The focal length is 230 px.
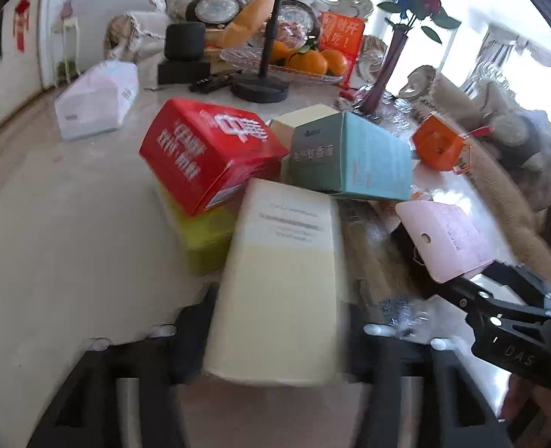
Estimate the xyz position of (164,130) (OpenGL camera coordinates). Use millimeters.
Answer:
(-48, 41, -87)

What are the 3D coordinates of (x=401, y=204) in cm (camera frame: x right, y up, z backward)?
(8.8, 1.4, -14.6)

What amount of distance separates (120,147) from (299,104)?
286 millimetres

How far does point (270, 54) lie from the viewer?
32.5 cm

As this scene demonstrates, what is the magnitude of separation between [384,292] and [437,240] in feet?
0.167

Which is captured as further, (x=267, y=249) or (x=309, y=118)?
(x=309, y=118)

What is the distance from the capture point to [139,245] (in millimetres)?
134

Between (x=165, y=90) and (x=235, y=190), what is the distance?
329 millimetres

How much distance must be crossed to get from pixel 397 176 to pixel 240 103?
26.4 cm

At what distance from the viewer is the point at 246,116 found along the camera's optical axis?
130 millimetres

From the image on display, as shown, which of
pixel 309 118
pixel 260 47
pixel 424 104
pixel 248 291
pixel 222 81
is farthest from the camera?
pixel 424 104

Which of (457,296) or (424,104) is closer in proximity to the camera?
(457,296)

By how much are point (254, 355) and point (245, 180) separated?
3.22 inches

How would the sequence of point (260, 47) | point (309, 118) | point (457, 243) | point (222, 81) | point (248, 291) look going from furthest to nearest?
point (260, 47)
point (222, 81)
point (309, 118)
point (457, 243)
point (248, 291)

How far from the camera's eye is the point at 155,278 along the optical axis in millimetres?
123

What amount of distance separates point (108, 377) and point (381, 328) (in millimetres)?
98

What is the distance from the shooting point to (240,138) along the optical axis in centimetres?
10.5

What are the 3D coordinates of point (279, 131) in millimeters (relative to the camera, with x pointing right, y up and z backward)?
(4, 76, -180)

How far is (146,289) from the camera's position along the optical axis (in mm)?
117

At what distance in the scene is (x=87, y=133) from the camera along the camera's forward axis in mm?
199

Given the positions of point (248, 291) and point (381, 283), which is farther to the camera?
point (381, 283)

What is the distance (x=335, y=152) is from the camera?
0.115 metres

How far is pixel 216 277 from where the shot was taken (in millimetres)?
133
